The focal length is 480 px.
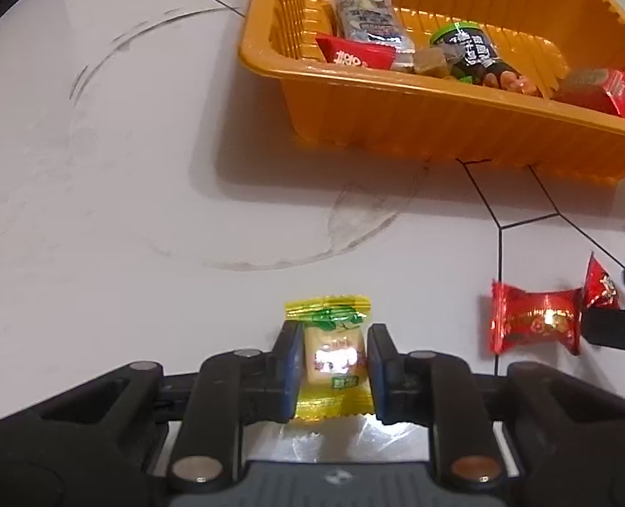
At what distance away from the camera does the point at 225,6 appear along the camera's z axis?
0.313 metres

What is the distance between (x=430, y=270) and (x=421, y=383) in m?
0.121

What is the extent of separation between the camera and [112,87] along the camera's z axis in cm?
25.7

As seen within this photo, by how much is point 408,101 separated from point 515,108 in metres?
0.048

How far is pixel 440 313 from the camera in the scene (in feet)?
0.679

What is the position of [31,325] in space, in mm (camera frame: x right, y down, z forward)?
(-122, 33, 180)

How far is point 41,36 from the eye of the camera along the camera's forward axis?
279 mm

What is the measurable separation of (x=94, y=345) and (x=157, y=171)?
0.094m

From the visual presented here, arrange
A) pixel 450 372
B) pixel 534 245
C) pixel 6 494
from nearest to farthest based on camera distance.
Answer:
pixel 6 494, pixel 450 372, pixel 534 245

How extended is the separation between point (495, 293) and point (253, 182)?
12.6cm

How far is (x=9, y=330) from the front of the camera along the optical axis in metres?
0.177

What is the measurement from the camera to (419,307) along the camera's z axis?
0.681 feet

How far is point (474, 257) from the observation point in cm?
22.5

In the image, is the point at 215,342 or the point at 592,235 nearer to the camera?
the point at 215,342

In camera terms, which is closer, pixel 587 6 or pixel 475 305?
pixel 475 305

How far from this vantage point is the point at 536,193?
25.3cm

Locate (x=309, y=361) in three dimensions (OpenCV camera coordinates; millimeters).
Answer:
(-1, 34, 146)

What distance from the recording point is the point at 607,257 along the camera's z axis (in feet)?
0.768

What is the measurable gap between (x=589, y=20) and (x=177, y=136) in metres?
0.329

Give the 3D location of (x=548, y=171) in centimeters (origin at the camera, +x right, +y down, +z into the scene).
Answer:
(14.3, -4.8, 26.1)

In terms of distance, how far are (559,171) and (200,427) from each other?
26.2 cm

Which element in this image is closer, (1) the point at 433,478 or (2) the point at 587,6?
(1) the point at 433,478

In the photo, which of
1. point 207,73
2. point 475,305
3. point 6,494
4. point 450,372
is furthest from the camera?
point 207,73
